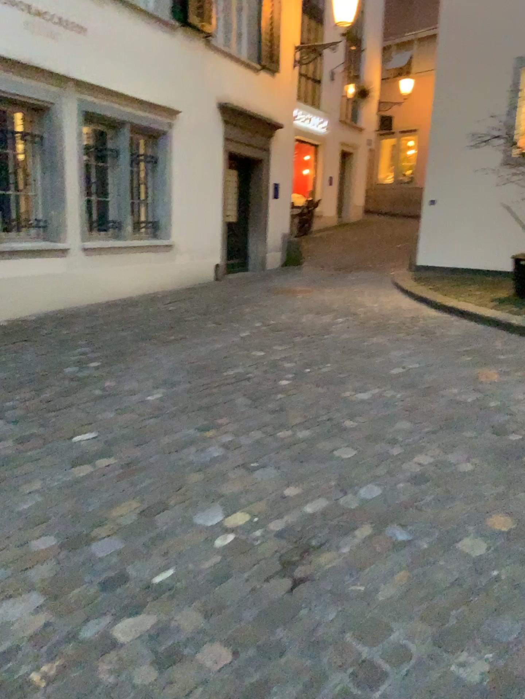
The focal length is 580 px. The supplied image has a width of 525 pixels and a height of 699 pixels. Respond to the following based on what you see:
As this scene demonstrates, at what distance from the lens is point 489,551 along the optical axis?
212cm

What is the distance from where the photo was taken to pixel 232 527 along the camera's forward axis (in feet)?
7.36

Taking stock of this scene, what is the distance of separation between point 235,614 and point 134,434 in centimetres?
148

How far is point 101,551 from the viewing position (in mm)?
2061

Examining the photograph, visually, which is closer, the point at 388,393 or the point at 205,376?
the point at 388,393

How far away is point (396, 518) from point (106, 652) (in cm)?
121

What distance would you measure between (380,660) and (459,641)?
0.87 ft

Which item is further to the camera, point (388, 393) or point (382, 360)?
point (382, 360)

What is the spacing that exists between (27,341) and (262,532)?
347 cm

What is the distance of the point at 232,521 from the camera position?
2281 millimetres

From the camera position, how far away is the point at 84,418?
3297 millimetres

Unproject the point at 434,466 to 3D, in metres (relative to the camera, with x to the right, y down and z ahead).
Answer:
(0.83, 0.60, 2.79)

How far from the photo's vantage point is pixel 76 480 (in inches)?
101

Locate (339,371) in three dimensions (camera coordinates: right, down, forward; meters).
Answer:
(0.58, 0.22, 4.29)

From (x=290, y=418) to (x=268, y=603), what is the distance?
5.24 feet

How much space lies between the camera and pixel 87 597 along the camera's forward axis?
183 centimetres

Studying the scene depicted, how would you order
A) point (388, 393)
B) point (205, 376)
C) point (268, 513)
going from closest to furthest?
point (268, 513) → point (388, 393) → point (205, 376)

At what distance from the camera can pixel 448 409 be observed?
357 cm

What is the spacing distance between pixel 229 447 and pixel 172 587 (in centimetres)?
110

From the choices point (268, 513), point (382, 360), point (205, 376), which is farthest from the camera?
point (382, 360)

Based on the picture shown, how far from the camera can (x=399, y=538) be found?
2.19m

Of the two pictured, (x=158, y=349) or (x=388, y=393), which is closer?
(x=388, y=393)

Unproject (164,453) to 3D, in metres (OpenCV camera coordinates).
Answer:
(-0.48, 0.55, 2.86)
